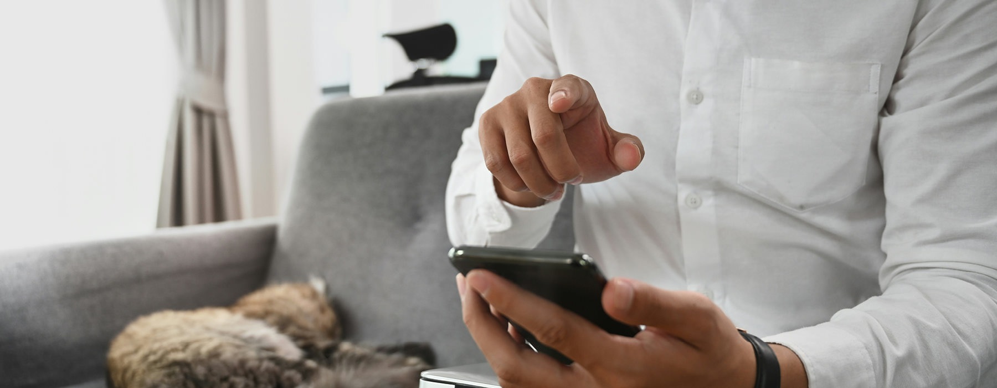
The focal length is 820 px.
The actual distance between the surface at <821, 112> and the shirt chest pocket at <806, 129> is close to 20 millimetres.
Looking at the black smartphone and the shirt chest pocket, the one further back is the shirt chest pocket.
Of the surface at <974, 274> and the surface at <671, 274>, the camera is closer to the surface at <974, 274>.
The surface at <18, 314> is at a depth of 999 millimetres.
From the look of it, the surface at <821, 112> is 736 millimetres from the camera.
